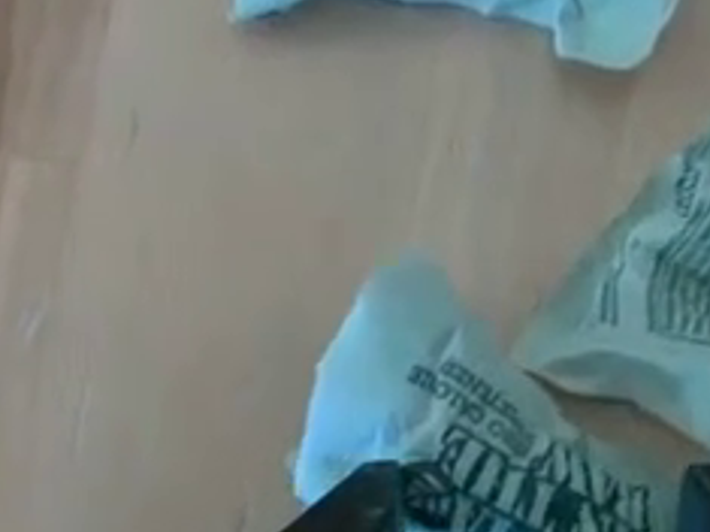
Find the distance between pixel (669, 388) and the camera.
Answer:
0.111 meters
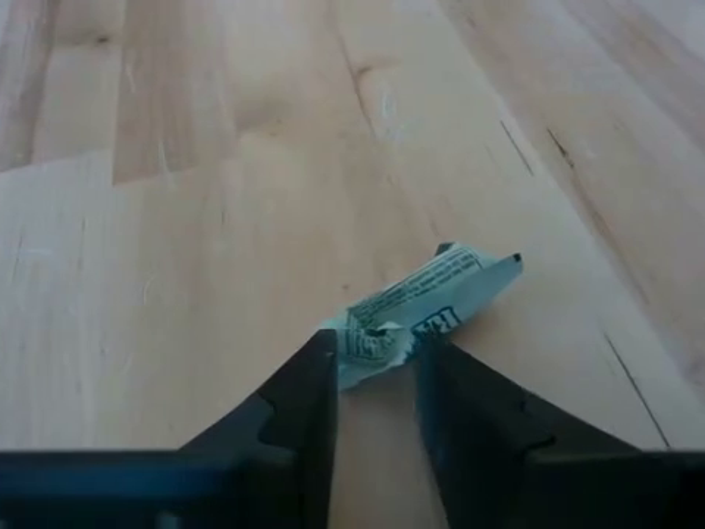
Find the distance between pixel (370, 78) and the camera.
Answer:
0.173 meters
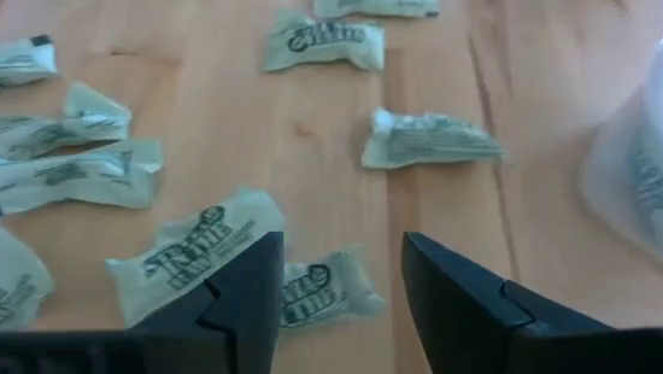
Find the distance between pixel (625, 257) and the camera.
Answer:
0.146 meters
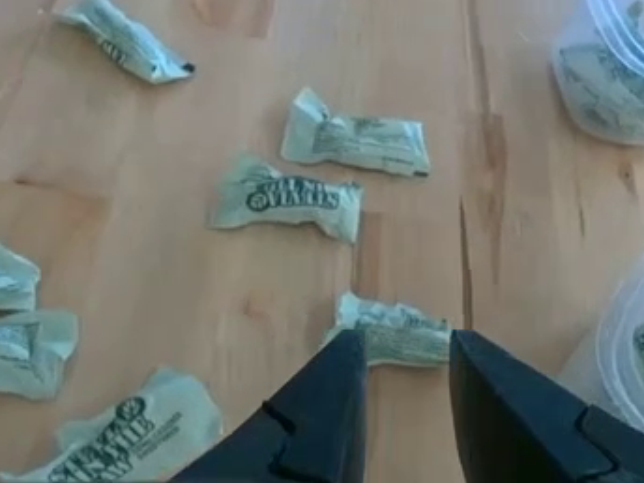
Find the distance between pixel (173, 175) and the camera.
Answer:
0.229 meters
